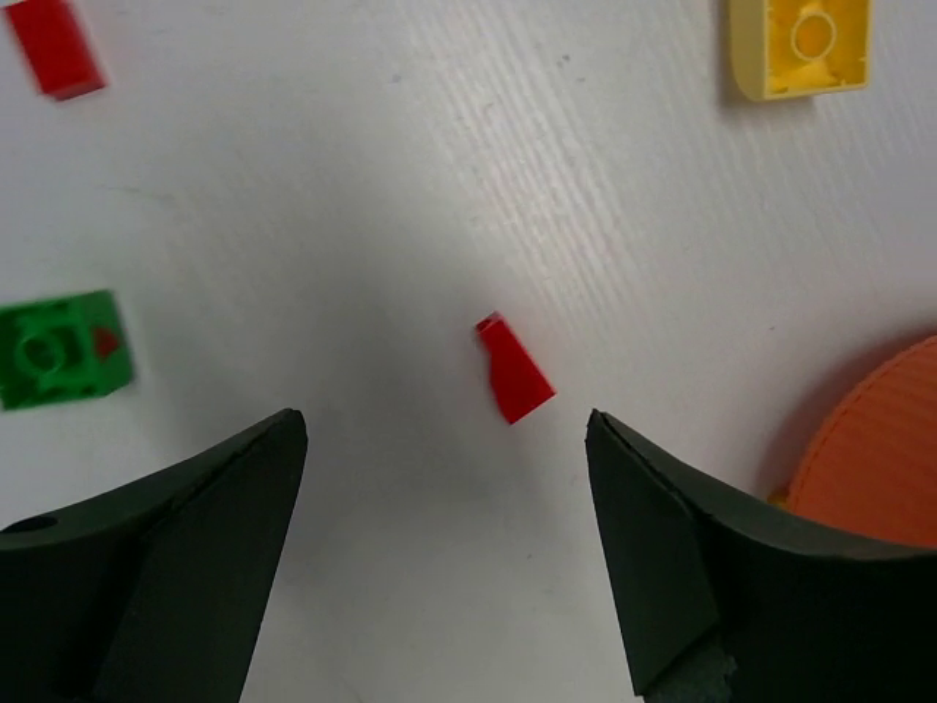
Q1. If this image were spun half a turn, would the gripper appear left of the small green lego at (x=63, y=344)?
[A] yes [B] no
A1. A

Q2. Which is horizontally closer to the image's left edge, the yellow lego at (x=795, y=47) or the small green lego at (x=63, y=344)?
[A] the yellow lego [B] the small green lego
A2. B

